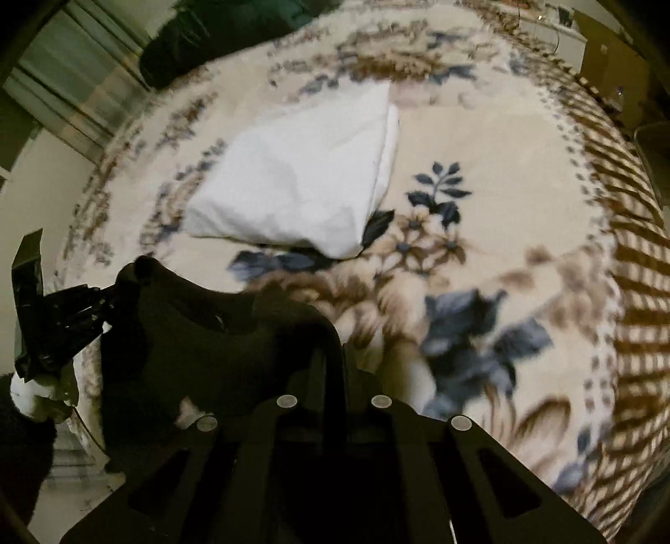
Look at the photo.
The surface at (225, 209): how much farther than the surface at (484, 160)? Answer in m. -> 0.051 m
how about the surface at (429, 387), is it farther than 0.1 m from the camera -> yes
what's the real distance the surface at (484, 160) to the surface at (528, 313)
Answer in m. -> 0.165 m
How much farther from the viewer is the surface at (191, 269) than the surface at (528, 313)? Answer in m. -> 0.132 m
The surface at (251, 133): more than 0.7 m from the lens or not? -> no
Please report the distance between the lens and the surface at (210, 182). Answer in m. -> 0.285 m
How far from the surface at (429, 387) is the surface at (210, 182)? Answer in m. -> 0.329 m
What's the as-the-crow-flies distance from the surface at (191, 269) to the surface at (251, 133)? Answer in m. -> 0.196 m
